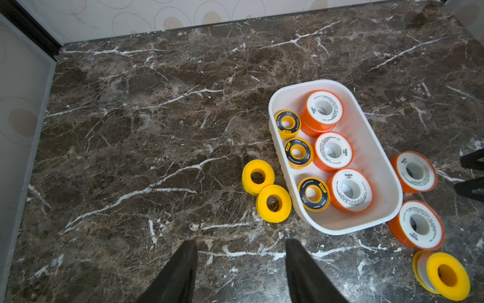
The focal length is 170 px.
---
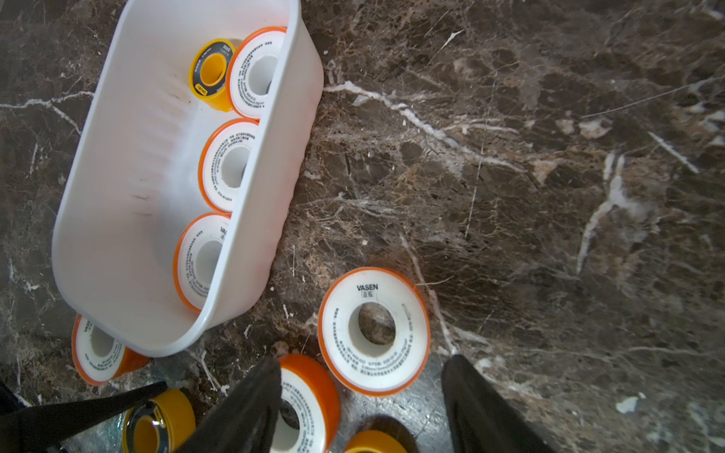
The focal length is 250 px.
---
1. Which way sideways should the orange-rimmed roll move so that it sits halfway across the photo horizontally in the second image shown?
right
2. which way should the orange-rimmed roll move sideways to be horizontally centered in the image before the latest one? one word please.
left
